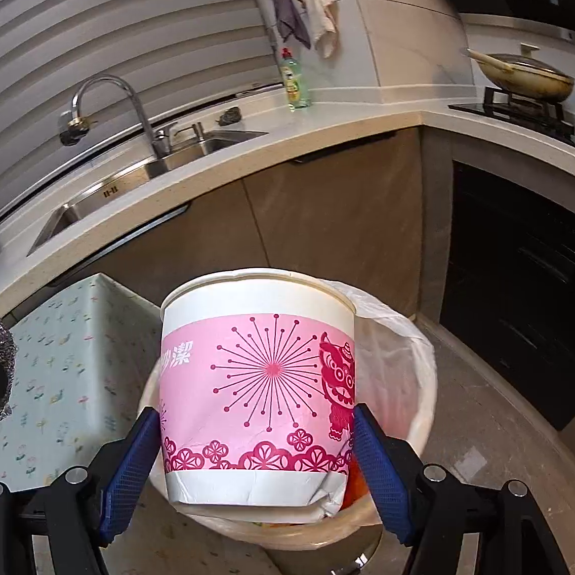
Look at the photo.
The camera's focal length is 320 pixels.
**Question:** In this picture, how far from the camera is the pink-patterned paper cup at pixel (257,358)?
A. 18.4 centimeters
B. 10.5 centimeters
C. 3.4 centimeters
D. 6.0 centimeters
**Answer:** B

**Question:** How far should the jaws open to grab the pink-patterned paper cup at pixel (257,358)?
A. 4.5 centimeters
B. 7.4 centimeters
**Answer:** B

